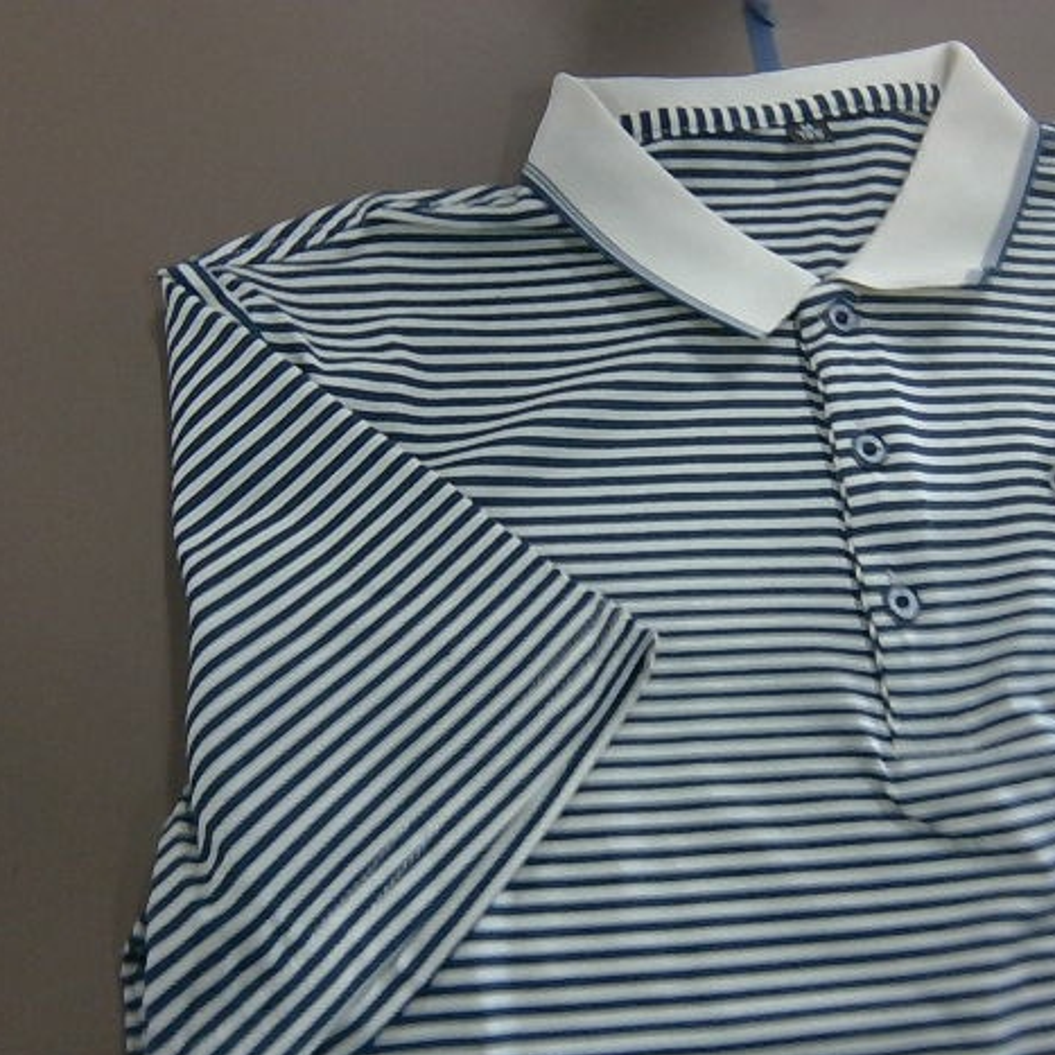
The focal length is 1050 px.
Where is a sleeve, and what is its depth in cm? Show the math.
Pixel: (412, 687)
Endpoints: (191, 674), (633, 699)
Size in the image = √((633 - 191)² + (699 - 674)²) = 443 px
Real size ≈ 12.5 cm
Distance = focal length × real size / size in the image = 1050 × 12.5 / 443 = 29.6 cm
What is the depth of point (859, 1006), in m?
0.283
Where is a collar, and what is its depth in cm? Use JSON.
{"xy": [943, 231], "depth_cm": 39.1}
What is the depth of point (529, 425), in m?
0.335
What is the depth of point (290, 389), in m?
0.330
